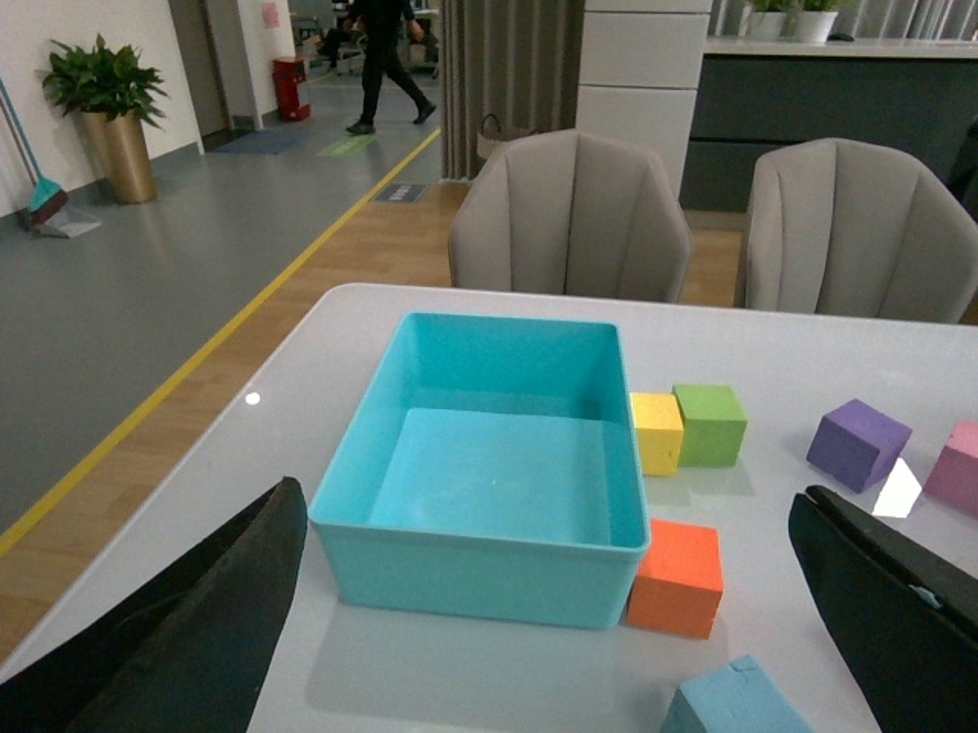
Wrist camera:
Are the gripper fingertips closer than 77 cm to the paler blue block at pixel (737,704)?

yep

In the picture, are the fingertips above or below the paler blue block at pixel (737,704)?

above

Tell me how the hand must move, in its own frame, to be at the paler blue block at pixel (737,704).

right: 13.9 cm; down: 27.9 cm; forward: 13.5 cm

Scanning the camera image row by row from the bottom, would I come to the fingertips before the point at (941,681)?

nope

